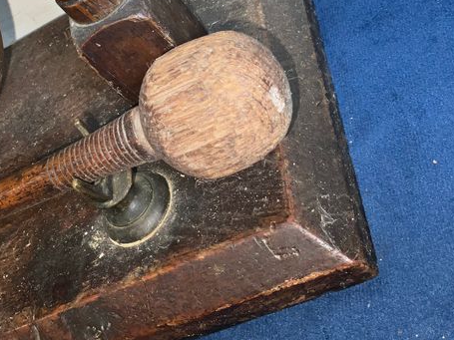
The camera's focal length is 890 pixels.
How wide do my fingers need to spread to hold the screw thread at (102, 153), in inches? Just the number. 0.5
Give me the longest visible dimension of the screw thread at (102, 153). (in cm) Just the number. 3.0
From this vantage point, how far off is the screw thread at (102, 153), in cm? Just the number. 25.5
